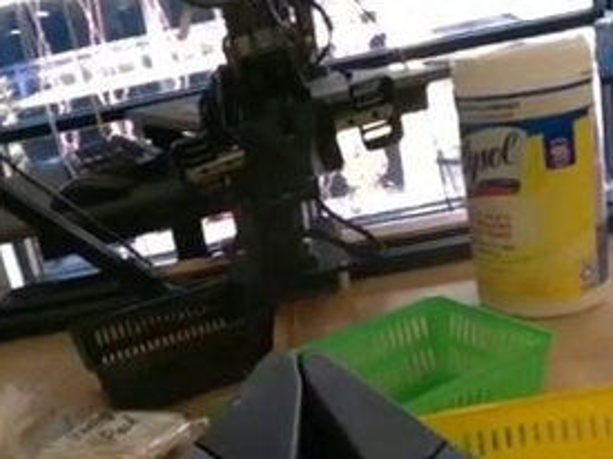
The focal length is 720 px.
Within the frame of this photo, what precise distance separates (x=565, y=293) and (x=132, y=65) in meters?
3.15

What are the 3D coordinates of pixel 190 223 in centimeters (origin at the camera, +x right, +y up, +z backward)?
(-17.7, 0.8, -108.2)

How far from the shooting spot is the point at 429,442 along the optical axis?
0.248 feet

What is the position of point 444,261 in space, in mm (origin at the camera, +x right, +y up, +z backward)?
(141, -34, -765)

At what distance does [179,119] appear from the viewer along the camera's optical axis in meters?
1.13

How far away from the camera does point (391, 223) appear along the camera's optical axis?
856 mm

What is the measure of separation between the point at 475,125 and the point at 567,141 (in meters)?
0.07

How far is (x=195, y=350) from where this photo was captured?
0.55 metres

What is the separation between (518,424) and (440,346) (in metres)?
0.16

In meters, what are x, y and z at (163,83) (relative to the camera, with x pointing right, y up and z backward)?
(-0.694, 0.703, -3.466)

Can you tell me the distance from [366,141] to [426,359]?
18.1 cm

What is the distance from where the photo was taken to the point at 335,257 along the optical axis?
76.0cm

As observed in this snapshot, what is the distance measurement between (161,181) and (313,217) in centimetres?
43.0

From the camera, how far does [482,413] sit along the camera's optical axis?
0.37m

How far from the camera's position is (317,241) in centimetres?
77.9

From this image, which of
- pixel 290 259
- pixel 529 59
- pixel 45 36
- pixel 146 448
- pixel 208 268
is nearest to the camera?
pixel 146 448

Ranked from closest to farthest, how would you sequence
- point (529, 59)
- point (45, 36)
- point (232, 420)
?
1. point (232, 420)
2. point (529, 59)
3. point (45, 36)

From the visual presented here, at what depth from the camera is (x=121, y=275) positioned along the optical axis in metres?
0.75

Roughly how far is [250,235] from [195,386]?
0.703ft

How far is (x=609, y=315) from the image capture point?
58.8cm

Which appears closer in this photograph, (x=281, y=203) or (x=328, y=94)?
(x=328, y=94)

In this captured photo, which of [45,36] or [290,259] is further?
[45,36]
